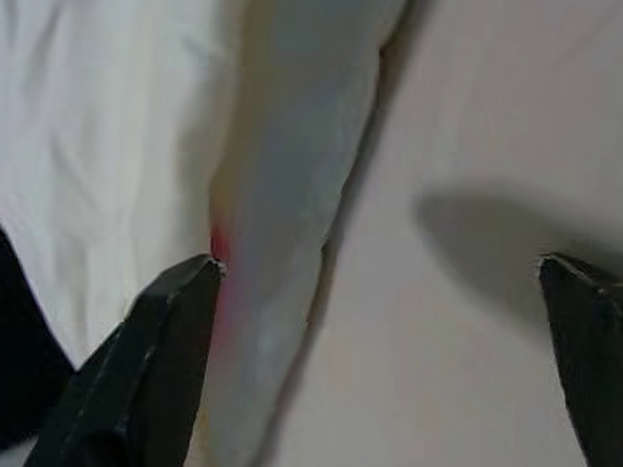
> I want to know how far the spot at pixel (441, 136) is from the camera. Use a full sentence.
From the lens, the spot at pixel (441, 136) is about 116 mm away.
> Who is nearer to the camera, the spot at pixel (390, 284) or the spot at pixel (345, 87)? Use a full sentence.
Looking at the spot at pixel (390, 284) and the spot at pixel (345, 87), the camera sits closer to the spot at pixel (345, 87).
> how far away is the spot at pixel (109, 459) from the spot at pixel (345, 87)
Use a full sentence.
The real-world distance between the spot at pixel (345, 87) and the spot at pixel (109, 459) is approximately 85 mm.
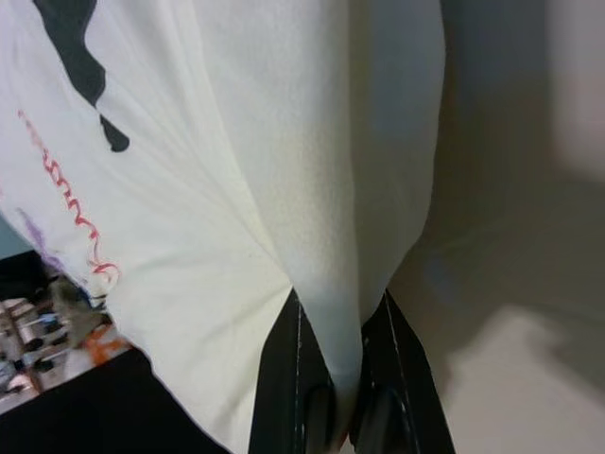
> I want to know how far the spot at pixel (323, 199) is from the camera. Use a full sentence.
From the lens, the spot at pixel (323, 199) is about 62 mm away.
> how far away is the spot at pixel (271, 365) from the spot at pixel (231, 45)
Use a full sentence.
The real-world distance between the spot at pixel (231, 45) and the spot at pixel (271, 365) is approximately 57 mm.
